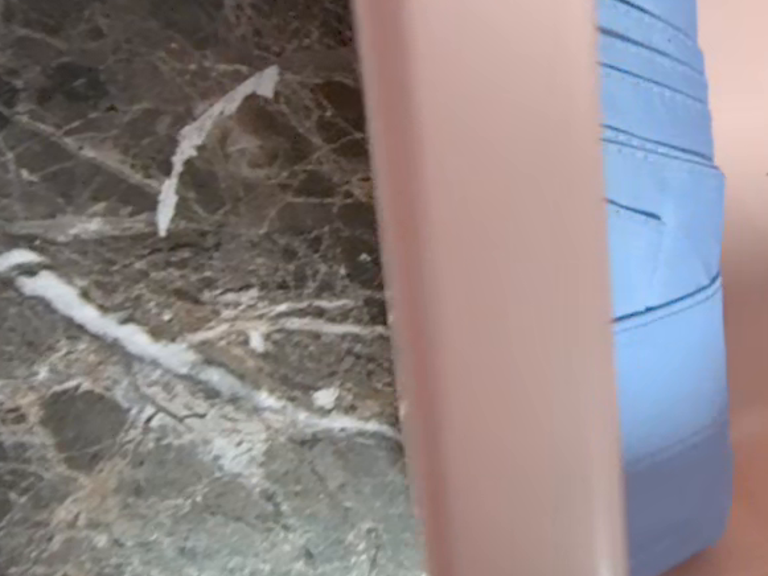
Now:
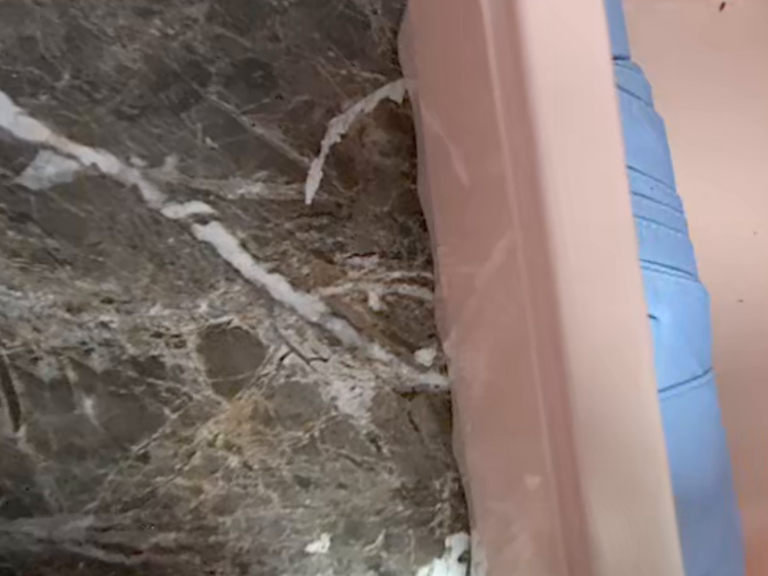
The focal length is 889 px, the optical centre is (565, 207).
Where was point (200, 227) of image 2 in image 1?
[27, 280]
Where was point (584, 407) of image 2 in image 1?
moved
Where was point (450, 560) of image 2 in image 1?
out of view
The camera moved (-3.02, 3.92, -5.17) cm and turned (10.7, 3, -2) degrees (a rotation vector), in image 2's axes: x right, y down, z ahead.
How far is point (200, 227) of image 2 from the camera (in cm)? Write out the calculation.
Match in image 1: (27, 280)
Lens distortion: small
Without the rotation = (27, 280) rotated by (-10.7, -3, 2) degrees = (-63, 436)
Shift in x = -63 - 200 = -263 px
Pixels from centre = -63 - 565 = -628 px
Depth = (focal length * move right - pixels from centre * move ahead) / shift = (889 * (-3.02) - (-628) * (-5.17)) / (-263) = (-2684.78 - 3246.76) / (-263) = -5931.54 / (-263) = 22.6 cm
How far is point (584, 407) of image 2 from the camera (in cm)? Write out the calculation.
Match in image 1: it moved, so can't triangulate
Estimated depth ≈ 10.6 cm
